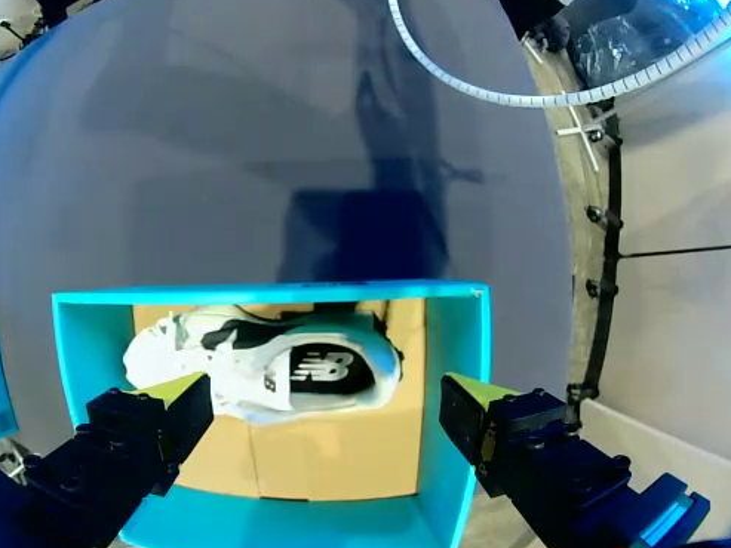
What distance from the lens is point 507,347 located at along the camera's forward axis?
1.225ft

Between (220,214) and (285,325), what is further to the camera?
(220,214)

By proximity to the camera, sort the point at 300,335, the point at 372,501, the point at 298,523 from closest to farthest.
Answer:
the point at 300,335, the point at 298,523, the point at 372,501

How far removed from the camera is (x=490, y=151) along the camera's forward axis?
0.373 metres

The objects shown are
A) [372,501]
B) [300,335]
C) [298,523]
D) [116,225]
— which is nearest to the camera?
[300,335]

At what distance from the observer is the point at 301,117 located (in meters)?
0.342

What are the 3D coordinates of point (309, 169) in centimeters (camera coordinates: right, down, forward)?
(-6.3, -12.0, 34.3)

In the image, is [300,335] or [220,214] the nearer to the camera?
[300,335]

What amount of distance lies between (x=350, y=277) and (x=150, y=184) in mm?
281

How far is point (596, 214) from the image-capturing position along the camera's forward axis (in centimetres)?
120.4

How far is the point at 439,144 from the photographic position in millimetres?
364

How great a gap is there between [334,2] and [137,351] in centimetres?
55.0

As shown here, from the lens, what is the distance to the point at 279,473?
1.084ft

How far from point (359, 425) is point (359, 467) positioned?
6.3cm

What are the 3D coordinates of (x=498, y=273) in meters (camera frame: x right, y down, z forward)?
(0.169, 0.001, 0.371)

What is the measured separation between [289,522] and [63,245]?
0.495m

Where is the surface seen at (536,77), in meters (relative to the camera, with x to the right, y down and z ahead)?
(0.947, -1.010, 1.245)

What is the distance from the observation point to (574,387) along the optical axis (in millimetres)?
1223

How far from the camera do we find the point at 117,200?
1.018 ft

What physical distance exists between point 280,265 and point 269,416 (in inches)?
6.60

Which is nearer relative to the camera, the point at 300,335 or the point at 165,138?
the point at 300,335

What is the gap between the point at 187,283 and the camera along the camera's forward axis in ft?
1.064

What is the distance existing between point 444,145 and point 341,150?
0.426 ft
